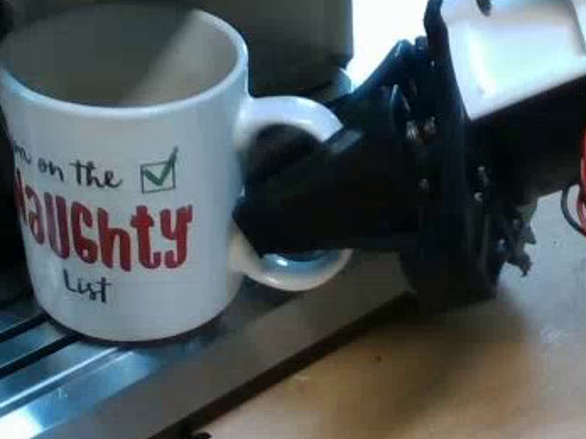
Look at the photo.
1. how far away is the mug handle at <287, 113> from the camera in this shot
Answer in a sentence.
Looking through the camera, the mug handle at <287, 113> is about 33 centimeters away.
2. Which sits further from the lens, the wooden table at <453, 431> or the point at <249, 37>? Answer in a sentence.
Comparing the wooden table at <453, 431> and the point at <249, 37>, the more distant object is the point at <249, 37>.
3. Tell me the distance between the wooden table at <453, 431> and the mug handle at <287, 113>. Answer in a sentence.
From the wooden table at <453, 431> to the mug handle at <287, 113> it is 16 centimeters.
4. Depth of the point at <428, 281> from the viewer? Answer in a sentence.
The point at <428, 281> is at a depth of 27 centimeters.
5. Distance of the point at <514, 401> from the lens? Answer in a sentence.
The z-distance from the camera to the point at <514, 401> is 43 centimeters.
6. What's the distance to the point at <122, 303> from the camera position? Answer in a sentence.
The point at <122, 303> has a depth from the camera of 35 centimeters.
